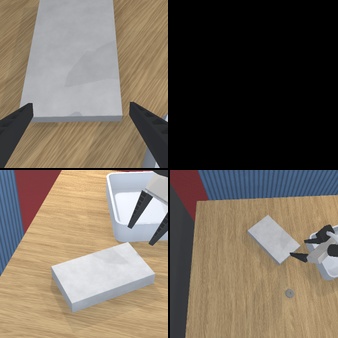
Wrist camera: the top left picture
**What is the distance between point <133, 25> and point <47, 82>, measured point to point?
[A] 11.8 centimeters
[B] 19.8 centimeters
[C] 7.0 centimeters**
[B] 19.8 centimeters

**how far away is the box @ <74, 61> from the camera in this shot
[A] 18.0 centimeters
[B] 26.0 centimeters**
[B] 26.0 centimeters

**How do point <47, 82> and point <133, 25> compare, which is closer to the camera?
[A] point <133, 25>
[B] point <47, 82>**
[B] point <47, 82>

**How far off is point <128, 108> from the box @ <74, 61>?
[A] 1.4 centimeters
[B] 2.8 centimeters
[C] 11.1 centimeters
[D] 5.5 centimeters**
[C] 11.1 centimeters

**How far is point <102, 164> from where the picture was taken?
[A] 12.3 centimeters
[B] 23.2 centimeters**
[B] 23.2 centimeters

**Determine the distance from point <8, 52> to point <138, 149>.
[A] 29.0 centimeters
[B] 44.5 centimeters**
[A] 29.0 centimeters

**I need to know which of point <138, 149> and point <8, 52> is farther from the camera.
[A] point <8, 52>
[B] point <138, 149>**
[A] point <8, 52>

